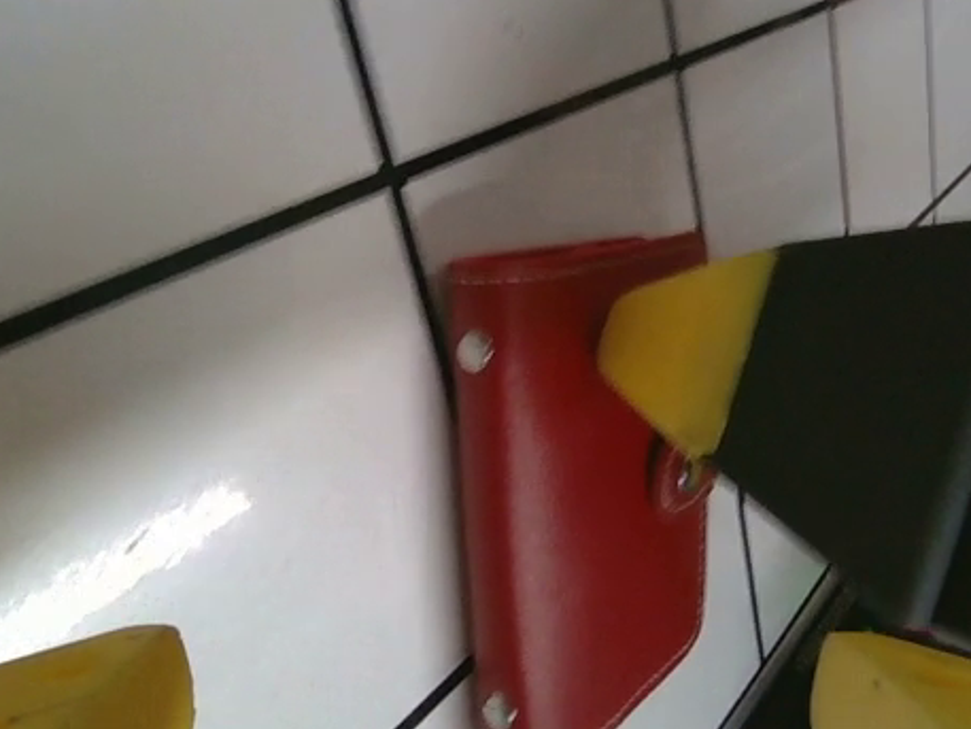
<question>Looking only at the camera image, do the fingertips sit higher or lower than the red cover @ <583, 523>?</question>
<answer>Lower.</answer>
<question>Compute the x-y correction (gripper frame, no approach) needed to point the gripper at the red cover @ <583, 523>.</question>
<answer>Right 17 millimetres and down 31 millimetres.</answer>
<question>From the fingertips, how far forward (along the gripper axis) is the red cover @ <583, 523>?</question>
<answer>68 millimetres.</answer>
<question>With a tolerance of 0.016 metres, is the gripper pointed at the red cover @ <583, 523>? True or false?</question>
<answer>False.</answer>
